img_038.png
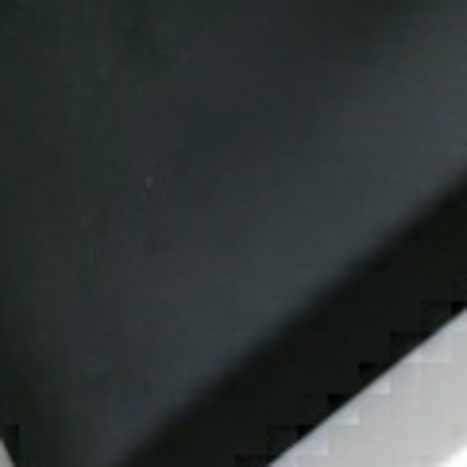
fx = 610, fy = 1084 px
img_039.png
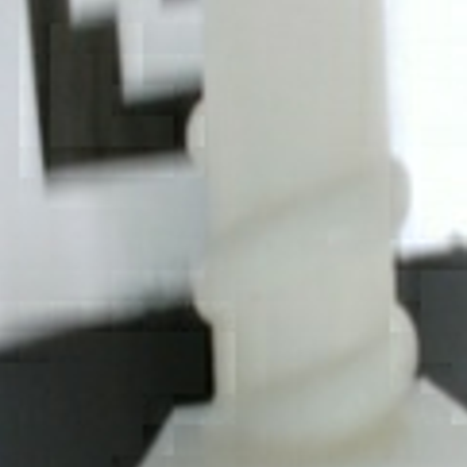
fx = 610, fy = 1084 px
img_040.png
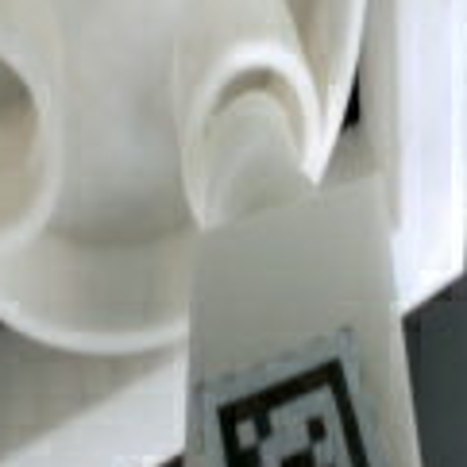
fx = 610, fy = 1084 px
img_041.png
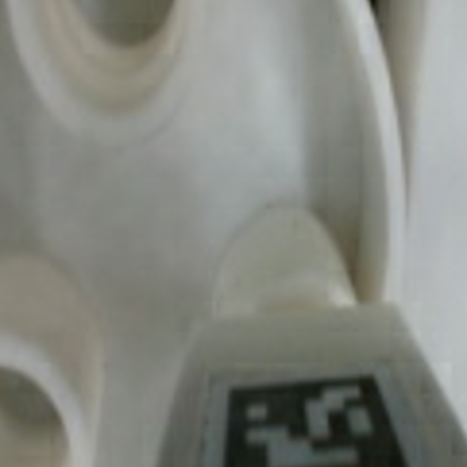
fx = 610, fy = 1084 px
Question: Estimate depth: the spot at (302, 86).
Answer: approx. 5.0 inches

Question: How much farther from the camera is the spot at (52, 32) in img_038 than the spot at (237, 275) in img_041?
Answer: 1.0 inches

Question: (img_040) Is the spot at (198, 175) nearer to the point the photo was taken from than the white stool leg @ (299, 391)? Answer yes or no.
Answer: no

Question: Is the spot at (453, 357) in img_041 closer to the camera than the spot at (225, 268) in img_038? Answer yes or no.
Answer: yes

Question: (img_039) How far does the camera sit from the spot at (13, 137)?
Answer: approx. 3.6 inches

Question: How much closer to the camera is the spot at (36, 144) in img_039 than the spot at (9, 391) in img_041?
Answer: 1.7 inches

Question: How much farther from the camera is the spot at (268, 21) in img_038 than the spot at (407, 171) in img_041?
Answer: 1.0 inches

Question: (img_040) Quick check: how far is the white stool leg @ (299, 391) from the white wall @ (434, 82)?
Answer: approx. 3.2 inches

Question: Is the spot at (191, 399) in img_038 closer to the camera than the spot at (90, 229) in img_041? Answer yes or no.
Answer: no

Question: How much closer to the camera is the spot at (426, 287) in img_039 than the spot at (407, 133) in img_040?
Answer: 2.1 inches

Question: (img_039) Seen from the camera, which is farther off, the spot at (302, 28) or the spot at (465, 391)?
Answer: the spot at (465, 391)

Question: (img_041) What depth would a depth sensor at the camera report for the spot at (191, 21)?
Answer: approx. 4.7 inches

